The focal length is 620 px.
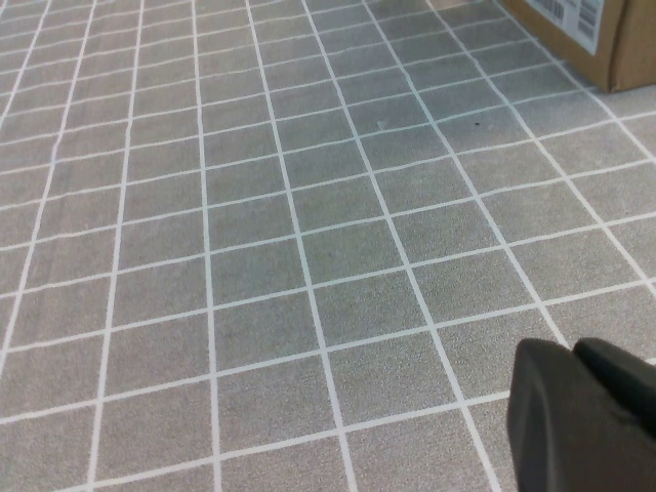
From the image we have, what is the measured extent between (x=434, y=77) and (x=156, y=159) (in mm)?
195

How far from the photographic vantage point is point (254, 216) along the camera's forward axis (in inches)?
13.57

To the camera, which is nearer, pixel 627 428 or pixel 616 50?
pixel 627 428

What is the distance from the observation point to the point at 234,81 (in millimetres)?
459

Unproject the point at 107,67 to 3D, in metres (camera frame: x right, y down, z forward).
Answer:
(-0.173, -0.154, 0.500)

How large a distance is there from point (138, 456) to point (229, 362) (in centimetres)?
5.3

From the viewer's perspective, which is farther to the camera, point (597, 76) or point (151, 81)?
point (151, 81)

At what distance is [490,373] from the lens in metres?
0.254

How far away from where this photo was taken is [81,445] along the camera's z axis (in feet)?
0.830

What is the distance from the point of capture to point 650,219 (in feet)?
1.004

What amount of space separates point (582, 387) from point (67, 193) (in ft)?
1.163

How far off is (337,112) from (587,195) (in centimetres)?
16.8

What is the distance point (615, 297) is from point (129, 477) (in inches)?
8.48

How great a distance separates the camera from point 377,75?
44.1 cm

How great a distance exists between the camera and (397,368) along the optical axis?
0.261 meters

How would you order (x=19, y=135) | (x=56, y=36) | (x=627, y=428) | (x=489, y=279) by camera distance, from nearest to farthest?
(x=627, y=428) → (x=489, y=279) → (x=19, y=135) → (x=56, y=36)

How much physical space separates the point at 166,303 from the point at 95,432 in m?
0.070

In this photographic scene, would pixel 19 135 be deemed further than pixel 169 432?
Yes

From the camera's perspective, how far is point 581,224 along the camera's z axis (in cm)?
30.9

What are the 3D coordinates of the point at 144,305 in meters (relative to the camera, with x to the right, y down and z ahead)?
(-0.088, 0.022, 0.305)

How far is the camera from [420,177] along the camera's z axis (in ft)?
1.154

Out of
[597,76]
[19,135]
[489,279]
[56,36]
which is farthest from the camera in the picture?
[56,36]

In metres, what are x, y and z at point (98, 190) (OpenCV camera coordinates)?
(-0.137, -0.043, 0.380)
